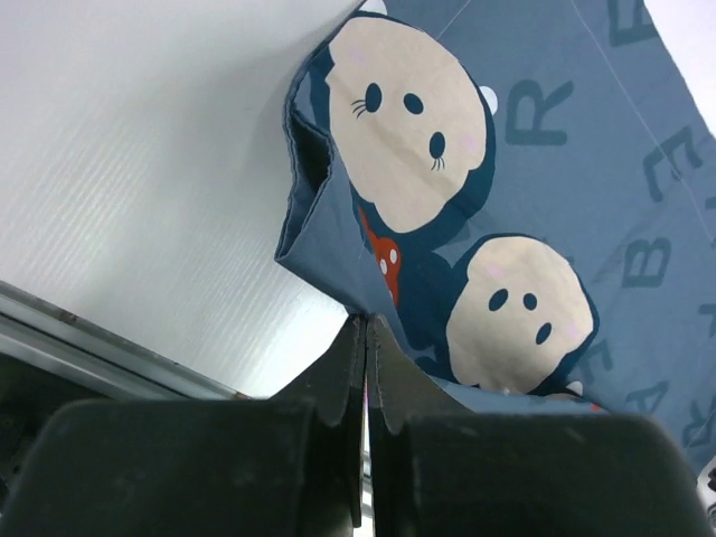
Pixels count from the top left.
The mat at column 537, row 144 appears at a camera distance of 32.0cm.
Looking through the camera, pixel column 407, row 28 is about 27.2cm away.
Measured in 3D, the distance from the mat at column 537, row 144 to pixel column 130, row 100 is 26.9cm.
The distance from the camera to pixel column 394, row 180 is 28.8cm.
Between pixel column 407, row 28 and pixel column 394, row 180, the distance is 9.5cm.
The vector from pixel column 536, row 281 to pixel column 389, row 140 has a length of 16.6cm.
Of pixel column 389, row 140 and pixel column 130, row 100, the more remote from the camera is pixel column 389, row 140.
